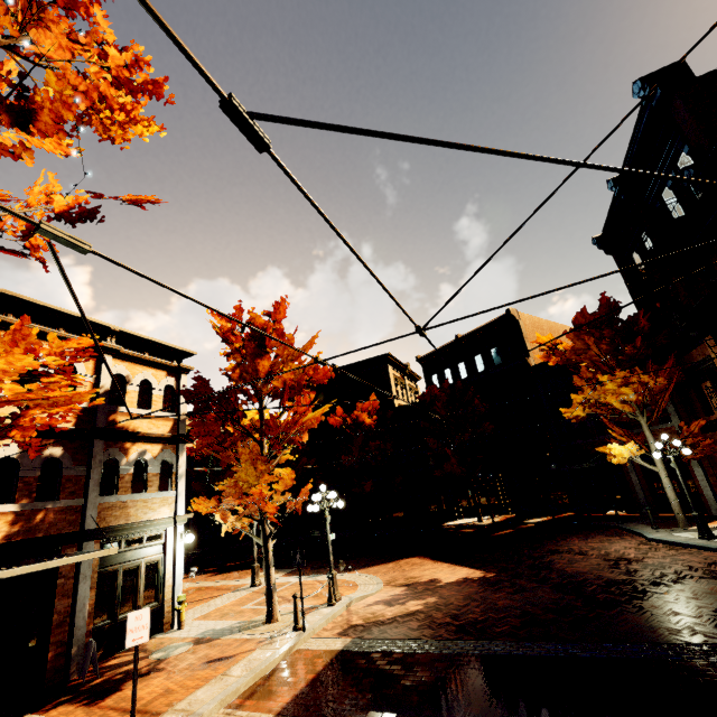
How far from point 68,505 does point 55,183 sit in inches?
330

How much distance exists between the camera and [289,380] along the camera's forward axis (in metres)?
12.0

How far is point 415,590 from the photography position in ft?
40.3

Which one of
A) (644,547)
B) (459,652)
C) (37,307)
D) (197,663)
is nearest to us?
(459,652)

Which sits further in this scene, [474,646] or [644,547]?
[644,547]

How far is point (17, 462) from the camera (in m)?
9.35

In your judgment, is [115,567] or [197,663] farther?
[115,567]

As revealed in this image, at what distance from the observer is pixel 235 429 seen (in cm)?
1281

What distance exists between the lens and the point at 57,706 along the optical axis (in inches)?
301

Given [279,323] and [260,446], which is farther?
[260,446]

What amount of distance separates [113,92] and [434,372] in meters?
29.6

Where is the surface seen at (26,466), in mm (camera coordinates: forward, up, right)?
(9422, -2841, -8730)

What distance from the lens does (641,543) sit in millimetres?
13938

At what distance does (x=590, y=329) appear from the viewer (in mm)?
17047

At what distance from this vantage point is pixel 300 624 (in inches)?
392

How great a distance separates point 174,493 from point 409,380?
30.6 m

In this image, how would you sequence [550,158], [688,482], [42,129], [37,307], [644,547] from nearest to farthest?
[550,158] < [42,129] < [37,307] < [644,547] < [688,482]

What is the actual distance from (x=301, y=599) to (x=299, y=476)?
73.2 ft

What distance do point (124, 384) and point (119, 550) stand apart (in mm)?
5225

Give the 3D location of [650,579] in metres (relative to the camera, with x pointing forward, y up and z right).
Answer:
(10.05, -6.20, 8.18)

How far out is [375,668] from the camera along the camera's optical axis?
7.45 metres

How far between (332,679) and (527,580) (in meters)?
7.38

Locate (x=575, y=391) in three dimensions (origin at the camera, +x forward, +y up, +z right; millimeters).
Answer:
(22672, -2090, 13709)
